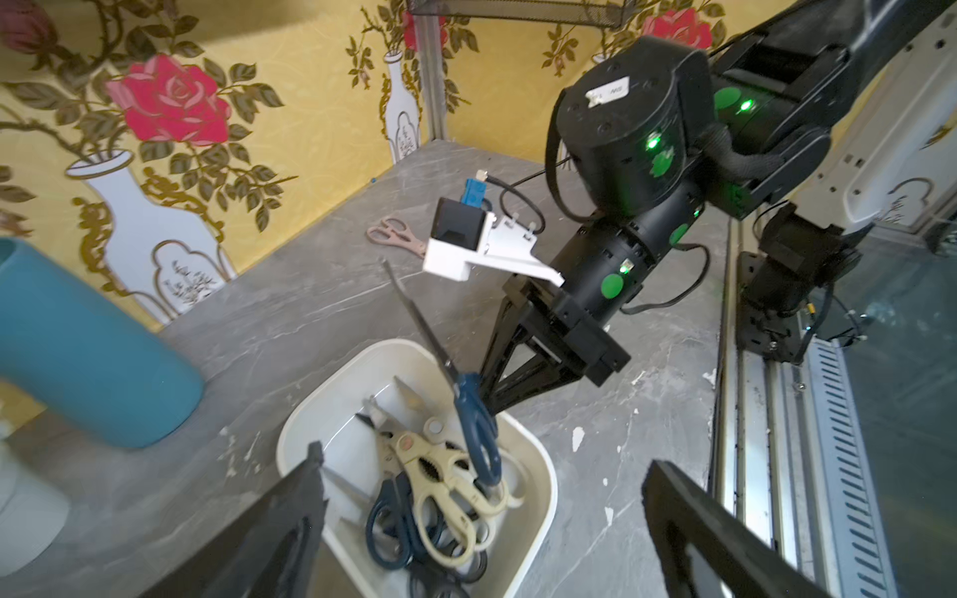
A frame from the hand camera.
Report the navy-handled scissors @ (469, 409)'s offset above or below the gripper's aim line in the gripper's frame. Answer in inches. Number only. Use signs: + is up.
-3
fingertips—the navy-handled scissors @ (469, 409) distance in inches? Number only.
4
